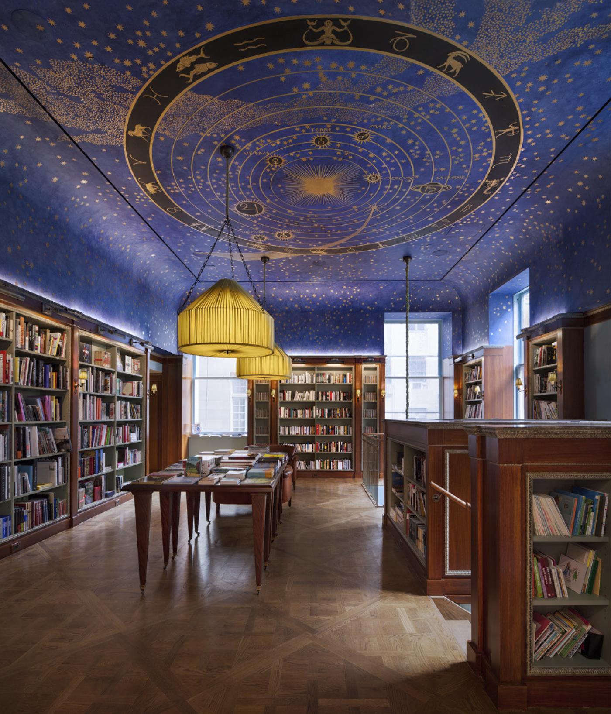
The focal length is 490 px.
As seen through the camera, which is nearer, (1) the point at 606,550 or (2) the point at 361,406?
(1) the point at 606,550

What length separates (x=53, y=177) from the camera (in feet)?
18.0

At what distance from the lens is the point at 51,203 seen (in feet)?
19.2

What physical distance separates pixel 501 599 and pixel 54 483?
5.45 m

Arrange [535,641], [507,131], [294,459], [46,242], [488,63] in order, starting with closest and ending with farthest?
[535,641]
[488,63]
[507,131]
[46,242]
[294,459]

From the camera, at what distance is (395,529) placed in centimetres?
581

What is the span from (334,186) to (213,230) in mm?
2355

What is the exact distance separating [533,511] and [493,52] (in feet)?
10.9

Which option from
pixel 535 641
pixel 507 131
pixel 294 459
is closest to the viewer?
pixel 535 641

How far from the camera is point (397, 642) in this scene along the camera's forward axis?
3275 mm

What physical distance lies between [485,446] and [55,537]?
17.7ft

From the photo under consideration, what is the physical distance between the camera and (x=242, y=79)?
13.3 ft

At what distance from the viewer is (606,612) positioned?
2.62 metres

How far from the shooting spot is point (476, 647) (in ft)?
9.47

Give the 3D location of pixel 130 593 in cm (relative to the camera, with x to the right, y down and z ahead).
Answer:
(-148, 200, 413)

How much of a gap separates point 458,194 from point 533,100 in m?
1.89

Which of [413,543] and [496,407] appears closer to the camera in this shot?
[413,543]

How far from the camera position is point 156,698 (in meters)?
2.63

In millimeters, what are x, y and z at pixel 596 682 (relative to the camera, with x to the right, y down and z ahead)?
(1531, 1715, 2572)

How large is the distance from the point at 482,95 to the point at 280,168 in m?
2.21

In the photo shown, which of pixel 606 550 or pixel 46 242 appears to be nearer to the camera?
pixel 606 550

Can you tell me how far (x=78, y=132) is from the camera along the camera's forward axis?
4719 mm

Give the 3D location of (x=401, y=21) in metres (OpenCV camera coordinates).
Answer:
(0.68, -2.36, 3.44)
